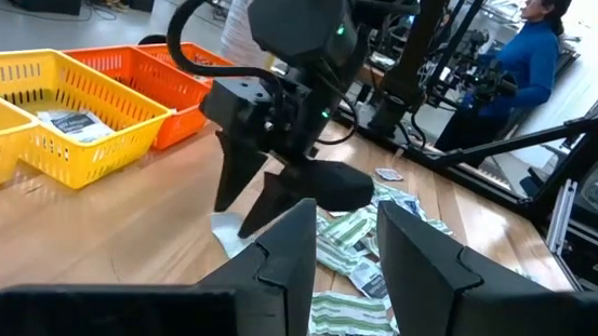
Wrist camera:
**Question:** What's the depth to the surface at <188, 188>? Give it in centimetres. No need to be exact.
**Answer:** 37 centimetres

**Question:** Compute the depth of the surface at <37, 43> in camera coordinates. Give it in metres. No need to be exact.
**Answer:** 2.57 metres

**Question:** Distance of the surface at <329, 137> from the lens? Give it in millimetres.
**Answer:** 662 millimetres

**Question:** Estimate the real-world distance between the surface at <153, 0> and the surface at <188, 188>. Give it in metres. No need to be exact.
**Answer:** 4.98 metres

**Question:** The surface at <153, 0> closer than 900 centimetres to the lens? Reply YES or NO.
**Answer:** YES

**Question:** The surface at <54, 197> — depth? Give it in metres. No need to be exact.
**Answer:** 0.29 metres

